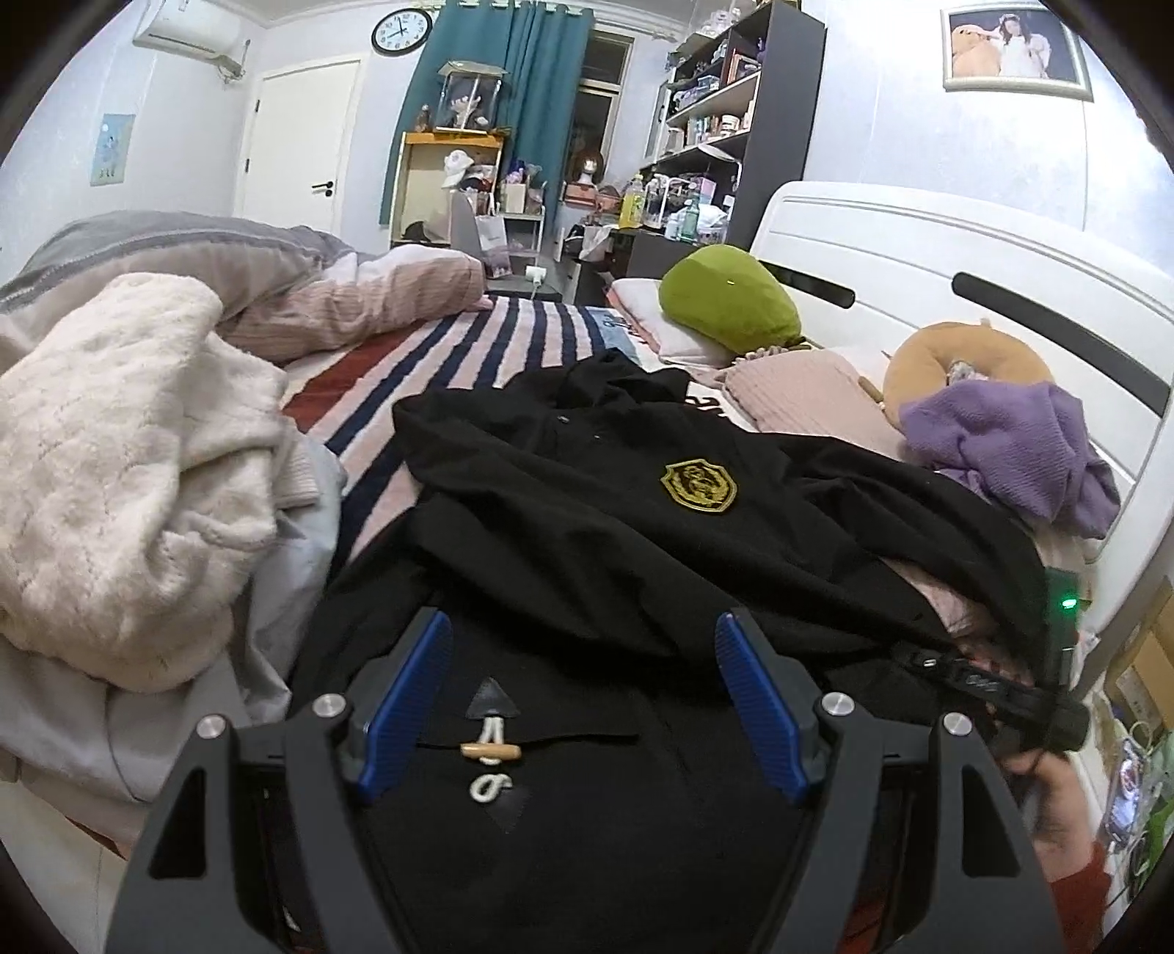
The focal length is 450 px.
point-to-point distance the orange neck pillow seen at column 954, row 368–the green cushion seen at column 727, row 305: 501 mm
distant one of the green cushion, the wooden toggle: the green cushion
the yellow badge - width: 87 mm
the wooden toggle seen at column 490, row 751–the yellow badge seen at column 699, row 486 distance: 368 mm
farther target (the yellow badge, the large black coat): the yellow badge
